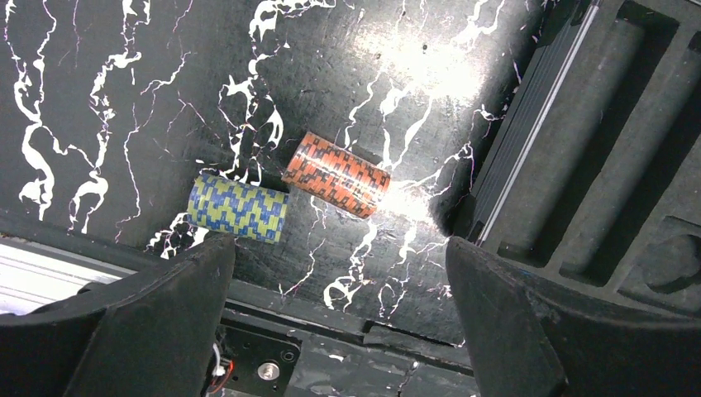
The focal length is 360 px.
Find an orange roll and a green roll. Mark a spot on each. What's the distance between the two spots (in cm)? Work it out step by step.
Orange roll: pixel (336, 174), depth ~ 24.2 cm
Green roll: pixel (237, 208), depth ~ 24.8 cm
Difference in the image plane ~ 7.2 cm
Depth difference = 24.8 - 24.2 = 0.6 cm
Total distance = sqrt(difference in the image plane**2 + depth difference**2) = sqrt(7.2**2 + 0.6**2) = 7.2 cm
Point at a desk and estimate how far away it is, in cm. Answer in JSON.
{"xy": [124, 99], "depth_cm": 25.8}
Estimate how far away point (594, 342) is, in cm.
6.2
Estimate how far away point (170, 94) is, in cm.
25.8
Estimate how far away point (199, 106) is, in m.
0.262
